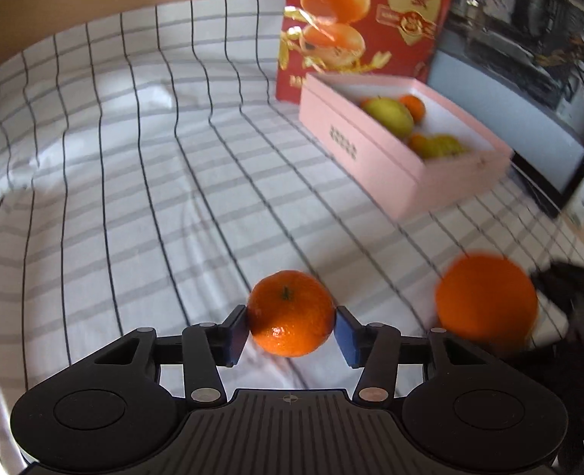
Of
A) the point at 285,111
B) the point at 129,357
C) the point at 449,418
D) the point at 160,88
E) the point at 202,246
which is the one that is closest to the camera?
the point at 449,418

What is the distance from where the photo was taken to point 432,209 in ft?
0.854

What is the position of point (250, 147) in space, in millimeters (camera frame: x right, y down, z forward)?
(-46, -99, 301)

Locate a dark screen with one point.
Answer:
(517, 87)

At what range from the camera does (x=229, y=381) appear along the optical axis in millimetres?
149

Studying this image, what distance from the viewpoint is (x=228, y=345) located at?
0.099m

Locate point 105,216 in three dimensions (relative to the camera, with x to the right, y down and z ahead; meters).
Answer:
(-0.170, -0.020, 0.219)

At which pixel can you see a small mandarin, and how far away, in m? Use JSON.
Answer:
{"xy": [290, 312], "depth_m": 0.124}

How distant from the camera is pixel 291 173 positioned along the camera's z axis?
277mm

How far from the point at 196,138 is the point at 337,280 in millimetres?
233

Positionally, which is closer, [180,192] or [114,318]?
[114,318]

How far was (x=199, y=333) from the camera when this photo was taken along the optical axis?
0.090m

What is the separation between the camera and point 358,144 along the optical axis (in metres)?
0.256

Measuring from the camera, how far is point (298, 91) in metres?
0.371

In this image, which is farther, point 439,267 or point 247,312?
point 439,267

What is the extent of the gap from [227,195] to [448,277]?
0.191m

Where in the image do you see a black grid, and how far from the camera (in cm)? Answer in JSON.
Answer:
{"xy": [135, 182], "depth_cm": 25.2}

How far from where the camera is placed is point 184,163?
0.900ft

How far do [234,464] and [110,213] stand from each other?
24.9cm

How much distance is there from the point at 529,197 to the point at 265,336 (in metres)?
0.438
